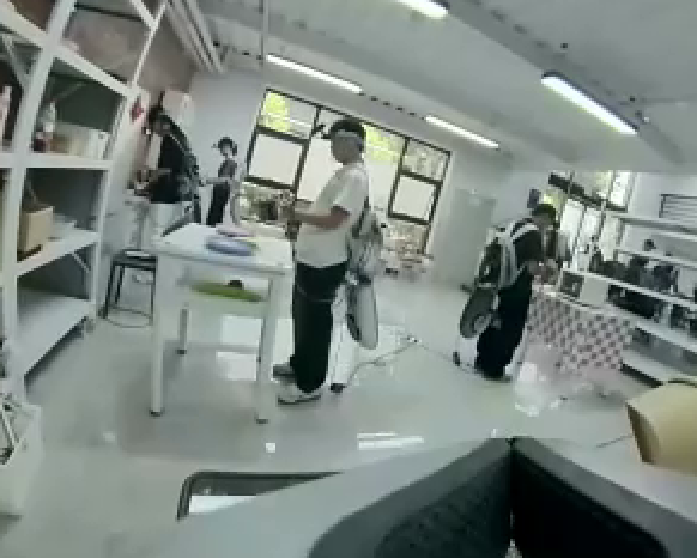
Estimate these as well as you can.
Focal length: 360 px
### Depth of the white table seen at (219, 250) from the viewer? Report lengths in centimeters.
170 centimeters

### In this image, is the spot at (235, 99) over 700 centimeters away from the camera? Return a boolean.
false

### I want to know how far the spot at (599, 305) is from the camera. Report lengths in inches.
98 inches

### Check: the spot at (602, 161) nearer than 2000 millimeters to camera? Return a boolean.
false

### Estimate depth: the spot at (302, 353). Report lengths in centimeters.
202 centimeters

